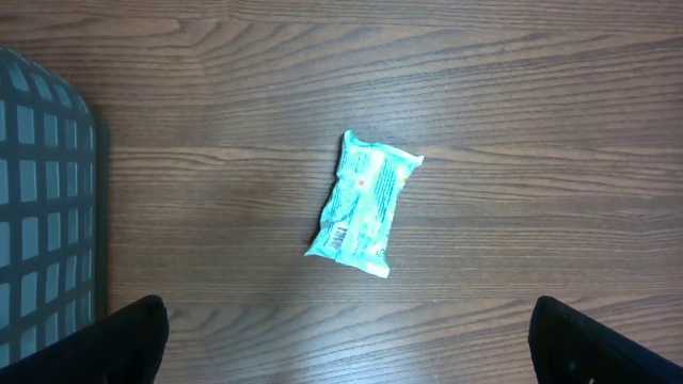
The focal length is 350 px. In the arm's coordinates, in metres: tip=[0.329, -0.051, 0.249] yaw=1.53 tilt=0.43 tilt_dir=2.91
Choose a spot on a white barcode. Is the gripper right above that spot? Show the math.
White barcode: at (339, 234)
Spot straight below the gripper: (319, 220)
Error right in the image ≈ 0.020 m
Error up in the image ≈ -0.012 m
Image right, in the arm's axes = (cos(yaw), sin(yaw)) = (cos(1.53), sin(1.53)) = (0.041, 0.999)
Image up, in the arm's axes = (-sin(yaw), cos(yaw)) = (-0.999, 0.041)
Move = error right * image right + error up * image up = 0.020 * (0.041, 0.999) + (-0.012) * (-0.999, 0.041) = (0.013, 0.019) m
Goal = tip + move = (0.329, -0.051) + (0.013, 0.019) = (0.342, -0.032) m
Distance to move = sqrt(0.013^2 + 0.019^2) = 0.023 m
Lined up (within 0.02 m)? 0.023 >= 0.02, so no
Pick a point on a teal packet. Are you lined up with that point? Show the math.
Teal packet: at (376, 166)
Spot straight below the gripper: (319, 220)
Error right in the image ≈ 0.053 m
Error up in the image ≈ 0.051 m
Image right, in the arm's axes = (cos(yaw), sin(yaw)) = (cos(1.53), sin(1.53)) = (0.041, 0.999)
Image up, in the arm's axes = (-sin(yaw), cos(yaw)) = (-0.999, 0.041)
Move = error right * image right + error up * image up = 0.053 * (0.041, 0.999) + 0.051 * (-0.999, 0.041) = (-0.049, 0.055) m
Goal = tip + move = (0.329, -0.051) + (-0.049, 0.055) = (0.280, 0.004) m
Distance to move = sqrt((-0.049)^2 + 0.055^2) = 0.074 m
Lined up (within 0.02 m)? 0.074 >= 0.02, so no
